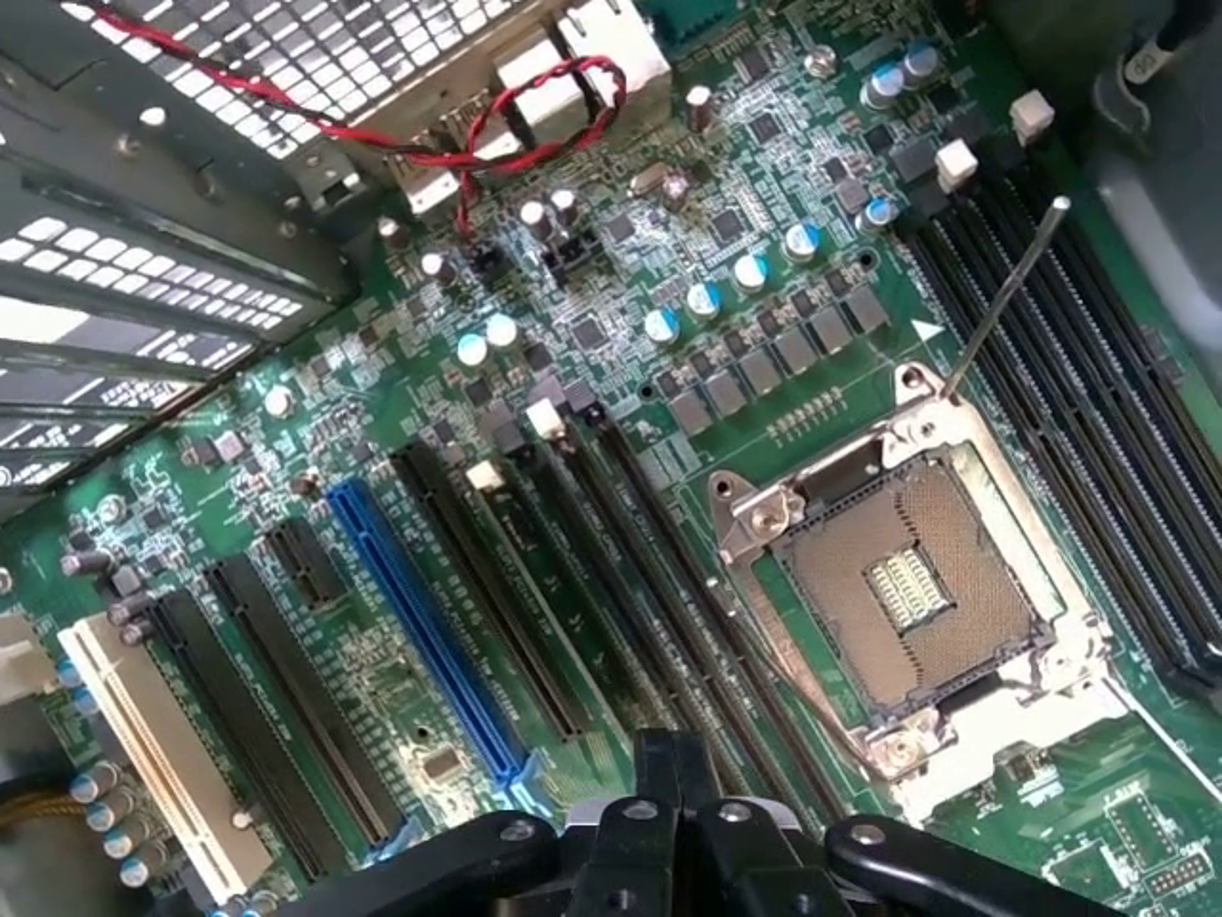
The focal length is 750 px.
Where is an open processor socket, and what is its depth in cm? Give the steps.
Position in the image: (915, 595)
Endpoints: (785, 672), (1041, 520)
Size in the image = sqrt((1041 - 785)^2 + (672 - 520)^2) = 298 px
Real size: about 7.8 cm
Distance from the camera = focal length * real size / size in the image = 750 * 7.8 / 298 = 19.6 cm
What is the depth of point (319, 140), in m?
0.17
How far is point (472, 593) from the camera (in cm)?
19.7
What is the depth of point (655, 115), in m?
0.19
